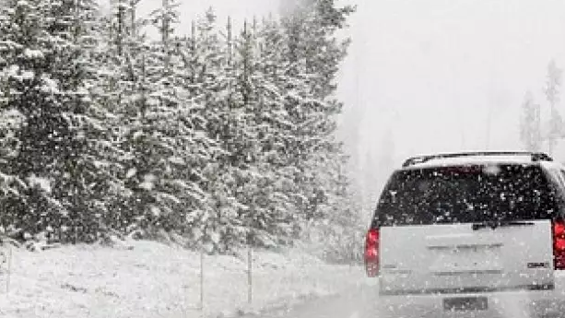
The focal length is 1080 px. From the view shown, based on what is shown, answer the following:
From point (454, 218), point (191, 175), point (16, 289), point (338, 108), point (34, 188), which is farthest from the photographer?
point (338, 108)

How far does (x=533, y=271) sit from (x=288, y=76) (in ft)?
112

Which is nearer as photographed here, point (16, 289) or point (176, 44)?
point (16, 289)

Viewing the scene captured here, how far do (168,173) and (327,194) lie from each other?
1484 centimetres

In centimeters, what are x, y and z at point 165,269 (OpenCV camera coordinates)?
(-351, 331, 3239)

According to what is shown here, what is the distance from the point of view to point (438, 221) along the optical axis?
11658 millimetres

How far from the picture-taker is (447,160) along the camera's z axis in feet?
40.0

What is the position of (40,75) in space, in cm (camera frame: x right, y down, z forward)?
(-703, -244, 3104)

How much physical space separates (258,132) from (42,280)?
586 inches

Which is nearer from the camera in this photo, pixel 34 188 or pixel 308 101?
pixel 34 188

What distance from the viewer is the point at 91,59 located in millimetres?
32669

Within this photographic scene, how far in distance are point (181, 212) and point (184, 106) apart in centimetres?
367

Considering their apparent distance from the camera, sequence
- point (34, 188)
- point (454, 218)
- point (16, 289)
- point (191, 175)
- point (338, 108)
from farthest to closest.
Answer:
point (338, 108) → point (191, 175) → point (34, 188) → point (16, 289) → point (454, 218)

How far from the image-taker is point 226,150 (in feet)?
128

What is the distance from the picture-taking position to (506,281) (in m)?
11.3

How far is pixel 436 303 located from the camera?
1146cm

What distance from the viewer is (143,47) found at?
36.1 meters

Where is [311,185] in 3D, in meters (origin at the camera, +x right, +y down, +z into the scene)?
(1.29, 1.18, 48.51)

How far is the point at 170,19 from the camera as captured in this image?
136ft

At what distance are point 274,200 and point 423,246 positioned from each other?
100ft

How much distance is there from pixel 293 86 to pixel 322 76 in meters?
4.09

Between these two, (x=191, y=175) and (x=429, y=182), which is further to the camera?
(x=191, y=175)

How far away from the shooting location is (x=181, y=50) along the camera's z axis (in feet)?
135
